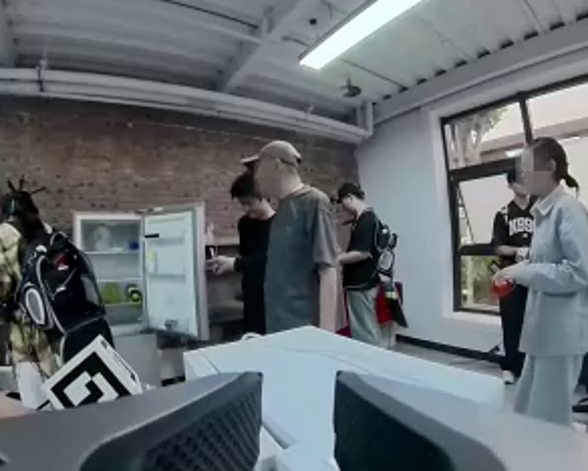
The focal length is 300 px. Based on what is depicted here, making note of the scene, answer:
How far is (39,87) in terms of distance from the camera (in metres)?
1.889

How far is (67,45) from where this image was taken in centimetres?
200.5

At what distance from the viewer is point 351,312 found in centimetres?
234.3

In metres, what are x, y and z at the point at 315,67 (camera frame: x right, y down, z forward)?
(0.155, -1.284, 2.131)

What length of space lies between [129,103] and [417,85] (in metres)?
3.010

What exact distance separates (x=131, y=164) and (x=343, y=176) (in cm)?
253.7

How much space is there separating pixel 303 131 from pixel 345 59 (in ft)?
3.516

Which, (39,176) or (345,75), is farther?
(345,75)

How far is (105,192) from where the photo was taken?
2430mm

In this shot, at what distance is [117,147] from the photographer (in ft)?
8.197

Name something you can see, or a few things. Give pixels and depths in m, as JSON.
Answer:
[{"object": "white fridge", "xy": [143, 272], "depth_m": 2.073}]

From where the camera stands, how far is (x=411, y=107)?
325.1 centimetres

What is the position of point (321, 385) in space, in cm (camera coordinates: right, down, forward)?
(3.8, 21.8, 41.5)

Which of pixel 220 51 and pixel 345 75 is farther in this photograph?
pixel 345 75

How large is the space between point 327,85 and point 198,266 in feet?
8.159

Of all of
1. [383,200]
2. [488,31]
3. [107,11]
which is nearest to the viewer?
[107,11]

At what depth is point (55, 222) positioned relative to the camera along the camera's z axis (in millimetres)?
2188

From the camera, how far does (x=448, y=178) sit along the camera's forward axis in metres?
3.239
